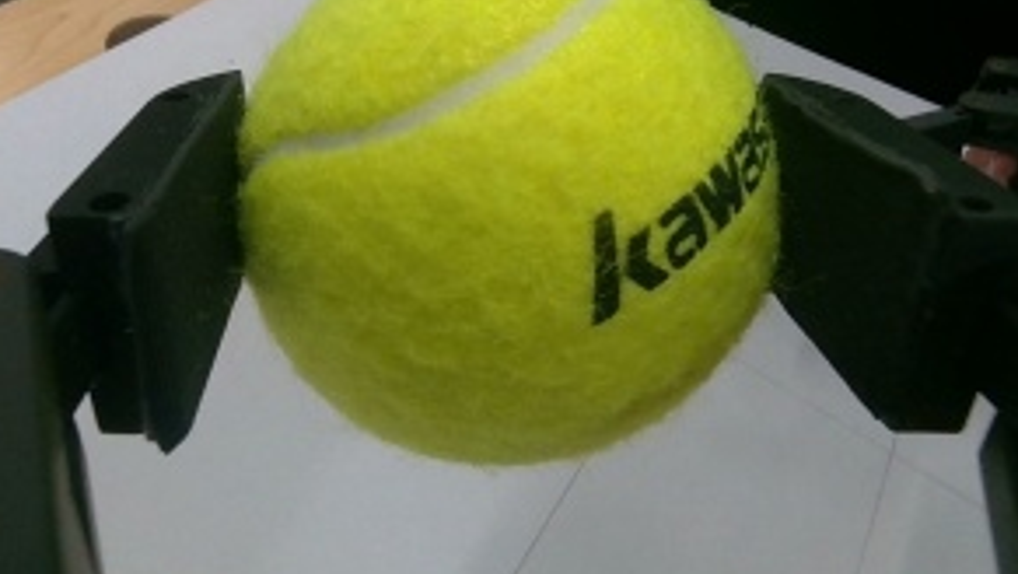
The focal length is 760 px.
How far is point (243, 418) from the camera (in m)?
0.262
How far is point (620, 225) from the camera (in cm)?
6.3
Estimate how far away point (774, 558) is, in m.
0.252
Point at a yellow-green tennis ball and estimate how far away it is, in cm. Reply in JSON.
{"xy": [509, 155], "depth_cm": 6.2}
